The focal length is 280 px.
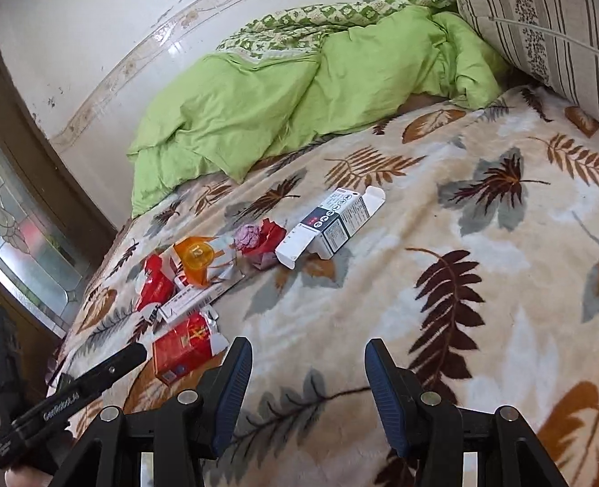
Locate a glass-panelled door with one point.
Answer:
[1,211]

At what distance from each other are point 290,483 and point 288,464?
0.048 feet

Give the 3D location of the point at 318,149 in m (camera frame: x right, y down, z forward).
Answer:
(0.037, -0.193, 0.544)

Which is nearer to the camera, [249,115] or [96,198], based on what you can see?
[249,115]

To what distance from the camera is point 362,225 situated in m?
0.312

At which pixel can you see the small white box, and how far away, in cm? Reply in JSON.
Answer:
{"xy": [333, 227], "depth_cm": 28.7}

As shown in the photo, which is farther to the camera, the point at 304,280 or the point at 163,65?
the point at 163,65

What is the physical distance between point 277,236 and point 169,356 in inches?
6.81

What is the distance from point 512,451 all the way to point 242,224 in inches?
16.98

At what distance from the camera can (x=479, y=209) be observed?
0.795 ft

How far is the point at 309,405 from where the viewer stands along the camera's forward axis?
6.90 inches

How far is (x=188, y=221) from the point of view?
1.852 ft

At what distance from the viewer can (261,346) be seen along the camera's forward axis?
0.240 meters

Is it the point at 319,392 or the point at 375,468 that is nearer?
the point at 375,468

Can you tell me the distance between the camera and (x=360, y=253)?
10.95 inches

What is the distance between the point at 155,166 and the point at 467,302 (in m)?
0.776

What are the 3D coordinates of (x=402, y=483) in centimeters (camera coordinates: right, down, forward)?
(6.1, 14.1, 11.0)

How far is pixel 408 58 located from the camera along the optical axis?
461 mm

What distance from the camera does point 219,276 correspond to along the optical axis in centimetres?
30.8
